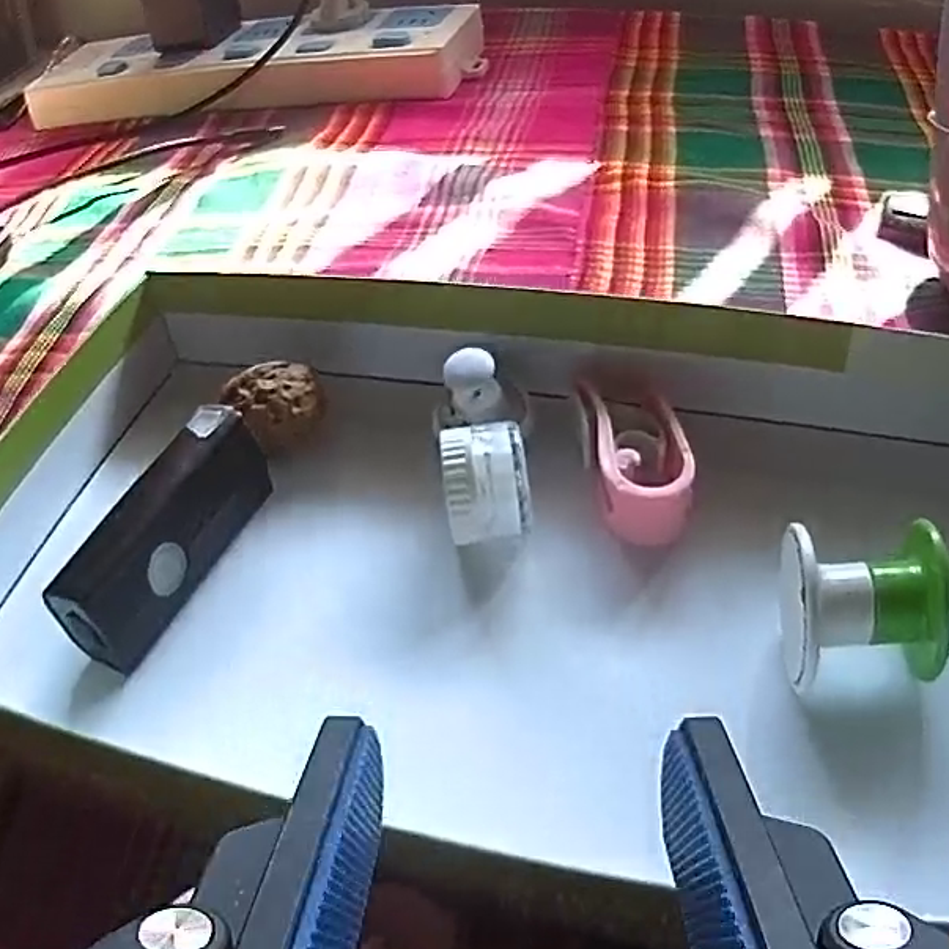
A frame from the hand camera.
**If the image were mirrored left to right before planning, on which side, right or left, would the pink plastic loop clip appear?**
left

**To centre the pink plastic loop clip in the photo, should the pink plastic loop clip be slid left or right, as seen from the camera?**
left

